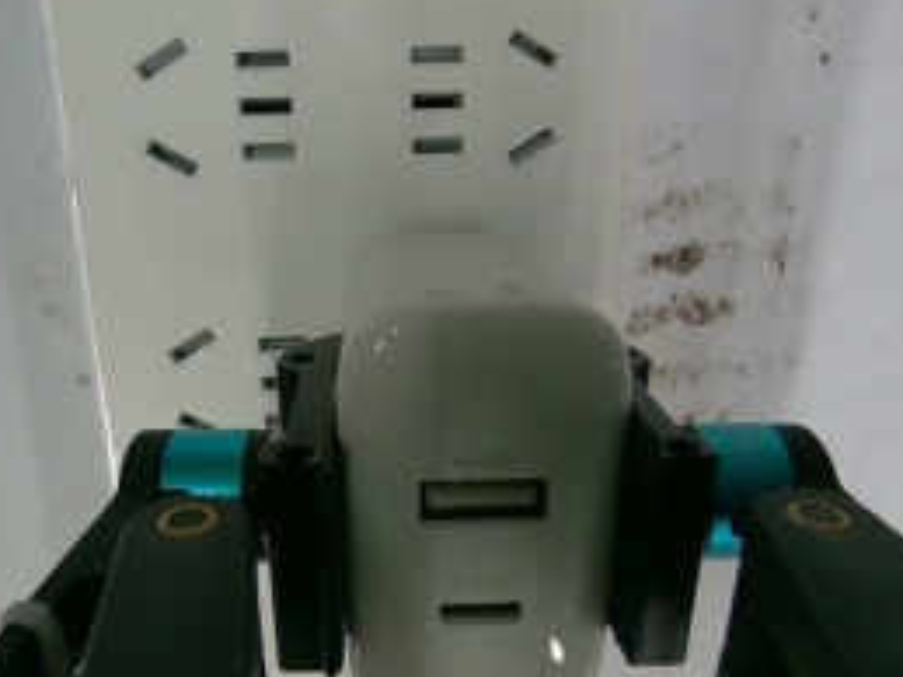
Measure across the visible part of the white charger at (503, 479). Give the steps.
Actual size: about 3.1 cm
Endpoints: (346, 479), (618, 479)
Size in pixels = 618 - 346 = 272 px
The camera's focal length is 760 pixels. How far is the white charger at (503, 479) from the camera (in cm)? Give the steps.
Depth = focal length * actual size / size in pixels = 760 * 3.1 / 272 = 8.7 cm
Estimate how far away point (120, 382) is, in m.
0.121
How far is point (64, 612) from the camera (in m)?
0.073
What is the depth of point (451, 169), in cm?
11.5
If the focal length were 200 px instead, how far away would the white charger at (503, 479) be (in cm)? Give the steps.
Depth = focal length * actual size / size in pixels = 200 * 3.1 / 272 = 2.3 cm
